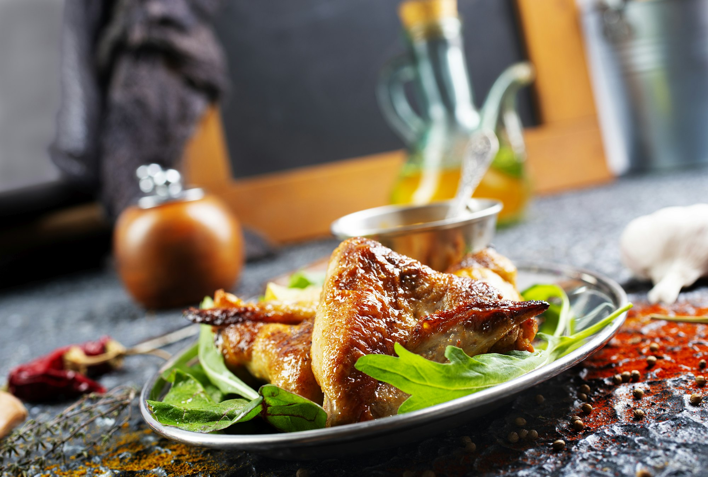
In the comparison of the small metal bowl and the golden brown poultry meat at 372,325, the larger is the golden brown poultry meat.
In this photo, of the small metal bowl and the golden brown poultry meat at 372,325, the one closer to the camera is the golden brown poultry meat.
